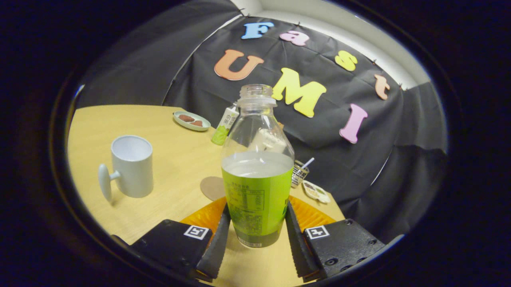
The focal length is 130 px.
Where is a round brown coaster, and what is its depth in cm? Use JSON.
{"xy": [212, 183], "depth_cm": 30.4}
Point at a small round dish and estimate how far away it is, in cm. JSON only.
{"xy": [197, 118], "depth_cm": 69.5}
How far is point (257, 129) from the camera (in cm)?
9.9
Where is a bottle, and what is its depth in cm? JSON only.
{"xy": [258, 152], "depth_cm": 9.4}
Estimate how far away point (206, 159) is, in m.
0.411
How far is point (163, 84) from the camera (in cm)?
68.7
